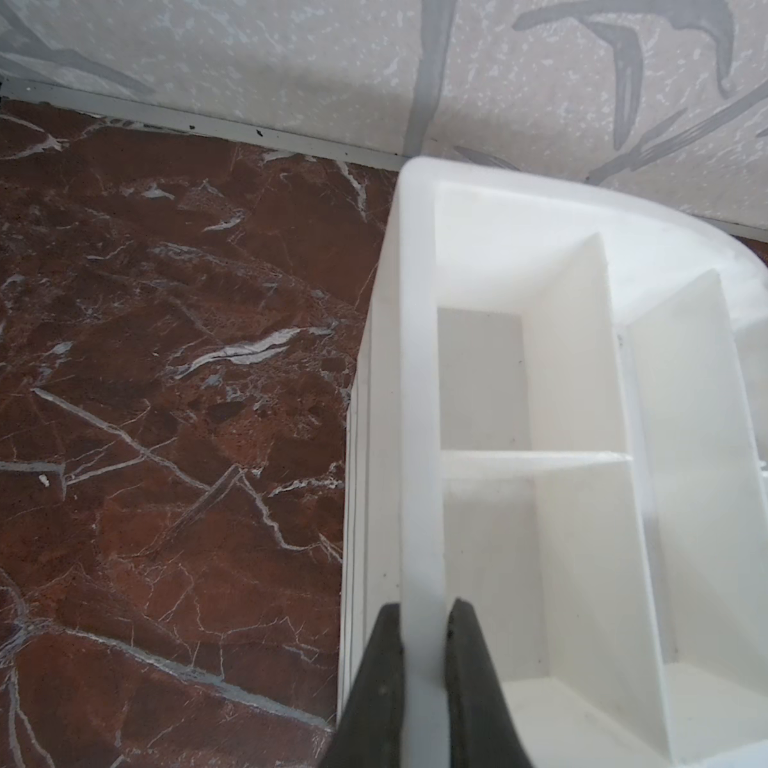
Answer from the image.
Q1. Camera view: the white organizer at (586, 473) left or right of the gripper? Use a full sentence.
A1. To center on the white organizer, the arm must translate right.

Q2. The white organizer — how far ahead of the fingertips along the approach axis? Use a full sentence.
A2. The approach depth from the fingertips to the white organizer is about 4.3 centimeters.

